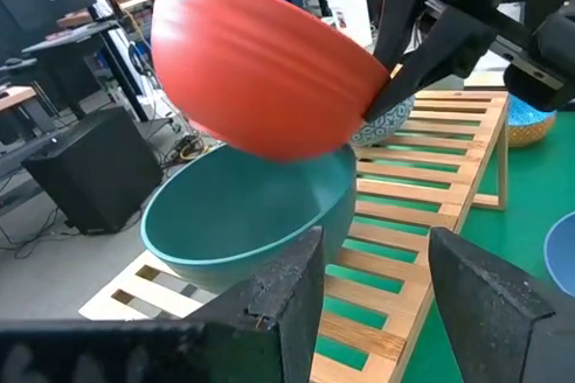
Locate a green bowl with one point.
(x=253, y=213)
